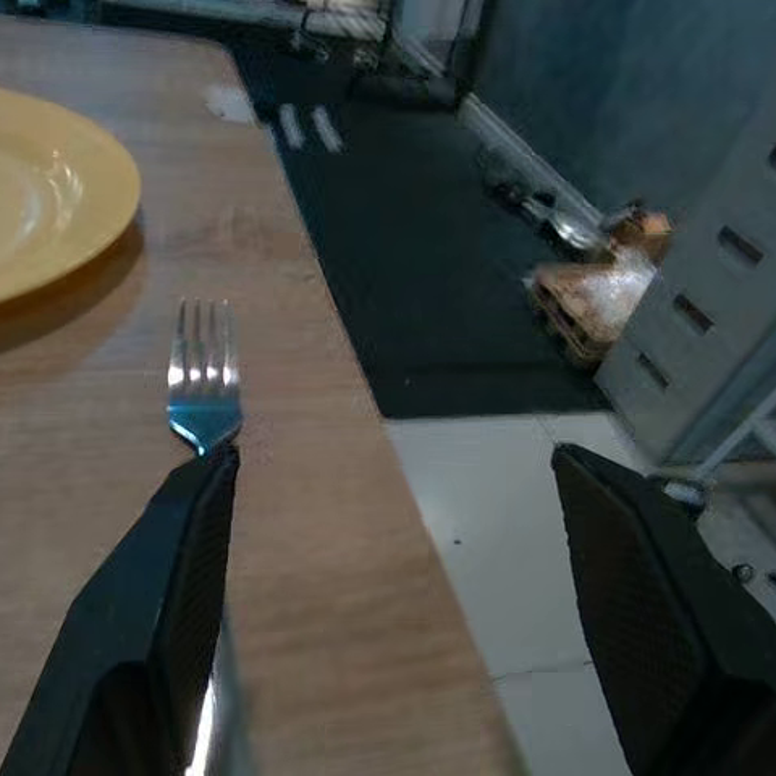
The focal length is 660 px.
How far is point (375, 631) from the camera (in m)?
0.145
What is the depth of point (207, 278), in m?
0.239
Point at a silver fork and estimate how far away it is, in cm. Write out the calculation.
Location: (204, 413)
Edge pixels: (168, 377), (238, 377)
Size in the image = 238 - 168 = 70 px
Actual size ≈ 2.0 cm
Depth = focal length * actual size / size in the image = 660 * 2.0 / 70 = 18.9 cm
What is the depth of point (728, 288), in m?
1.101
